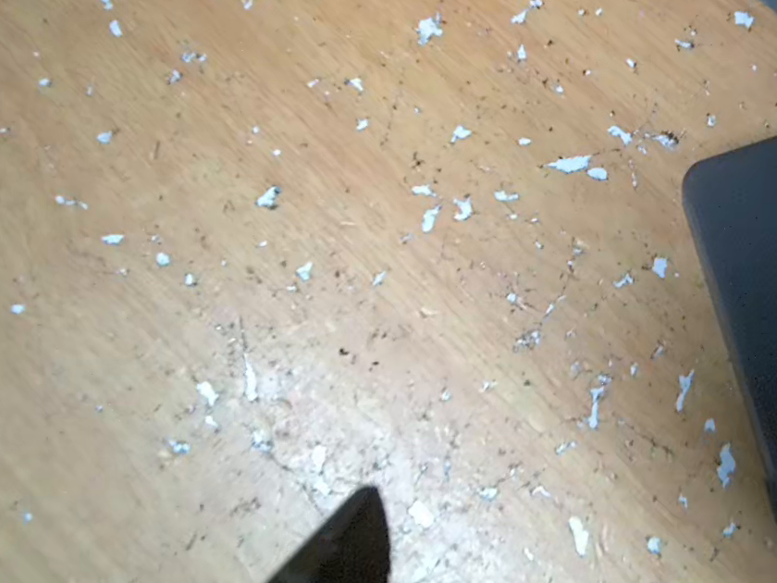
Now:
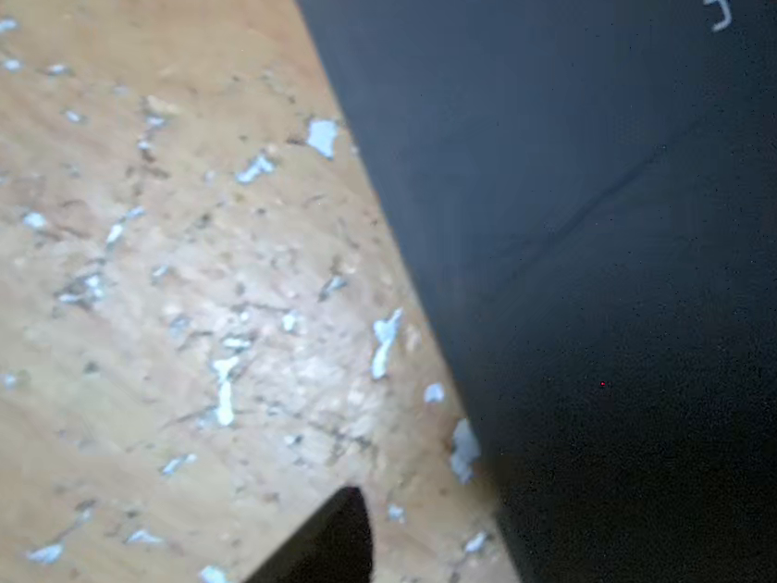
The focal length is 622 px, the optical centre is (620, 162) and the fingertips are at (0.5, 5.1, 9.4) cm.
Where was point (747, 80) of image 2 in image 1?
out of view
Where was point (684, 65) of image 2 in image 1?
out of view
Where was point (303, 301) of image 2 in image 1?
[641, 358]
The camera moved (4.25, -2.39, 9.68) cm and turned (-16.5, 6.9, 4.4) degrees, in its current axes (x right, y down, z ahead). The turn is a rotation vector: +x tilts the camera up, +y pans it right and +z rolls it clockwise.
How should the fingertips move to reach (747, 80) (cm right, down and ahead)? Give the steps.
In image 1: out of view, so can't triangulate
Depth by eye ≈ 9.8 cm
Right of the camera = (x - centre x) · depth / focal length = (747 - 620) · 9.8 / 622 = 2.0 cm
Down from the camera = (y - centre y) · depth / focal length = (80 - 162) · 9.8 / 622 = -1.3 cm
Offset = (right, down, depth) - fingertips = (2.0, -1.3, 9.8) - (0.5, 5.1, 9.4) = (1.5, -6.4, 0.4) cm
Between the fingers? no
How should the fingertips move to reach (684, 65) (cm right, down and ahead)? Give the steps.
In image 1: out of view, so can't triangulate
Depth by eye ≈ 9.7 cm
Right of the camera = (x - centre x) · depth / focal length = (684 - 620) · 9.7 / 622 = 1.0 cm
Down from the camera = (y - centre y) · depth / focal length = (65 - 162) · 9.7 / 622 = -1.5 cm
Offset = (right, down, depth) - fingertips = (1.0, -1.5, 9.7) - (0.5, 5.1, 9.4) = (0.5, -6.6, 0.3) cm
Between the fingers? no
